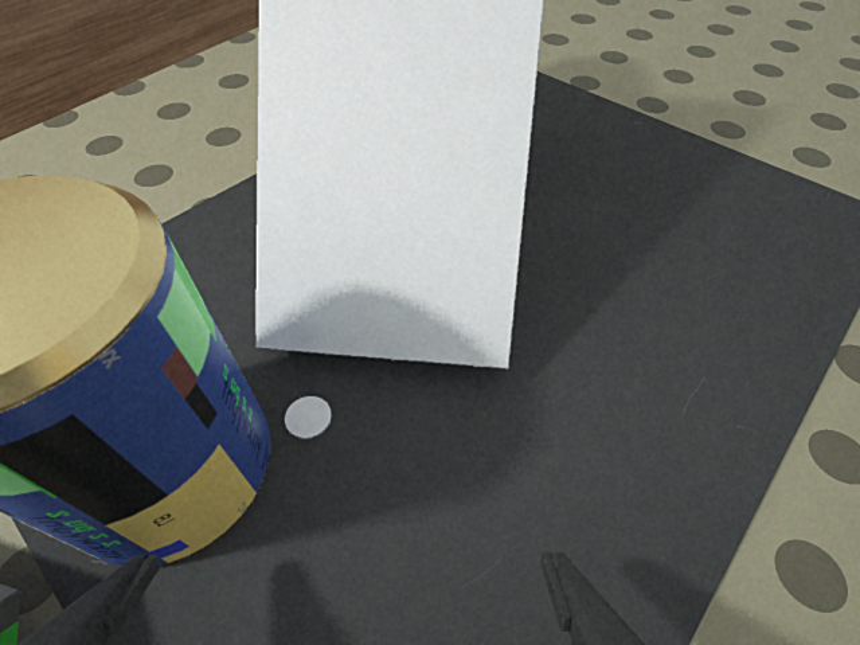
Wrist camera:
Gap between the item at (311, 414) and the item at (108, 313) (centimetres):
0.7 cm
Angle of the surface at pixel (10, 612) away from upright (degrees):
0°
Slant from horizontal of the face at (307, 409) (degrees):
0°
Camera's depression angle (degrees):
52°
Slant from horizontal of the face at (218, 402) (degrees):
90°
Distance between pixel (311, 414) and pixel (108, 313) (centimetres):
11.3 cm
